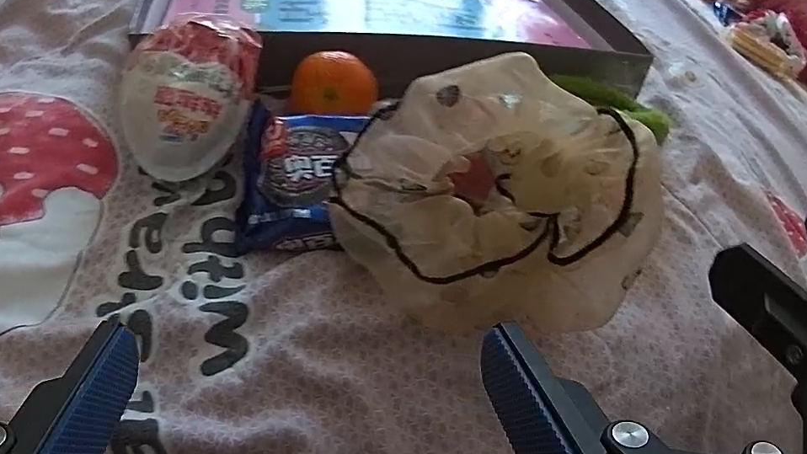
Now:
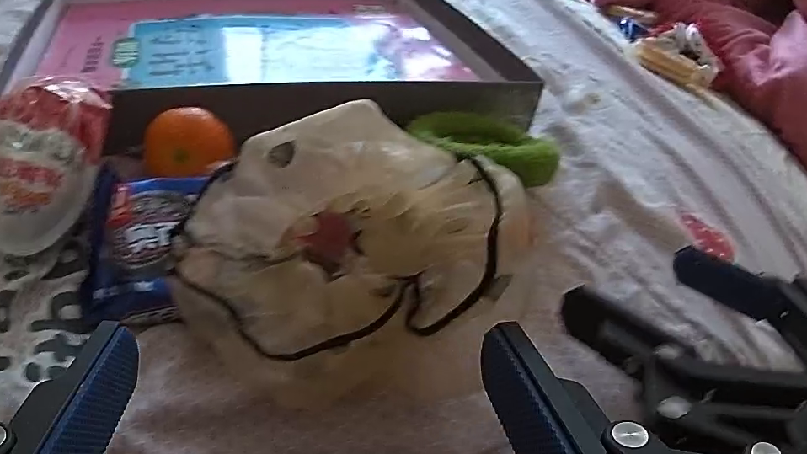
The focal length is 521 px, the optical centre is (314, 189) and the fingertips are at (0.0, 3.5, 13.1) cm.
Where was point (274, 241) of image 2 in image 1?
[430, 176]
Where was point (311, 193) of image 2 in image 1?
[468, 134]
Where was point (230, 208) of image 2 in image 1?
[389, 144]
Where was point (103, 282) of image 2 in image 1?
[257, 209]
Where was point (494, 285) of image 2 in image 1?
[627, 222]
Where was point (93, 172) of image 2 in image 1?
[246, 105]
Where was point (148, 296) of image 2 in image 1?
[306, 222]
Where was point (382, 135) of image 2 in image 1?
[535, 85]
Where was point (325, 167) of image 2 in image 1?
[477, 112]
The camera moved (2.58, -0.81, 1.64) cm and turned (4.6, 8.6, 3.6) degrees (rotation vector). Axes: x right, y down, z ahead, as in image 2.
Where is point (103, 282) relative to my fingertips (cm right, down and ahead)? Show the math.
Match in image 1: (257, 209)
Lens distortion: too large to triangulate
Depth ≈ 16.9 cm
Right of the camera ≈ -7.4 cm
Down from the camera ≈ 3.2 cm
From the fingertips = (right, down, depth) - fingertips = (-7.4, 3.2, 16.9) - (0.0, 3.5, 13.1) = (-7.4, -0.3, 3.8) cm
Between the fingers? no
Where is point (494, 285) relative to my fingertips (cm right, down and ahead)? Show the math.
Match in image 1: (627, 222)
Lens distortion: too large to triangulate
Depth ≈ 12.2 cm
Right of the camera ≈ 4.5 cm
Down from the camera ≈ 2.4 cm
From the fingertips = (right, down, depth) - fingertips = (4.5, 2.4, 12.2) - (0.0, 3.5, 13.1) = (4.5, -1.1, -0.9) cm
Between the fingers? maybe
